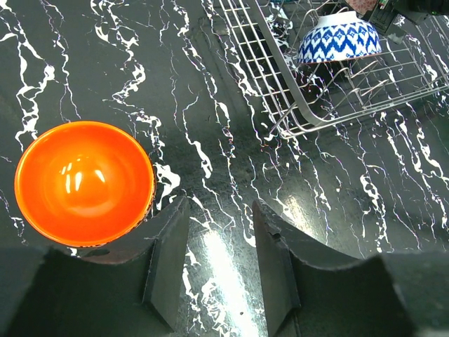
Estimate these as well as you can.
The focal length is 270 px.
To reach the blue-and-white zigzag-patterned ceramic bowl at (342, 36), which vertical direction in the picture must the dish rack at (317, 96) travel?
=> up
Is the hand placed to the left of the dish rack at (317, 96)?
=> yes
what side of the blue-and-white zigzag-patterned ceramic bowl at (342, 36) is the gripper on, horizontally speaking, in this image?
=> left
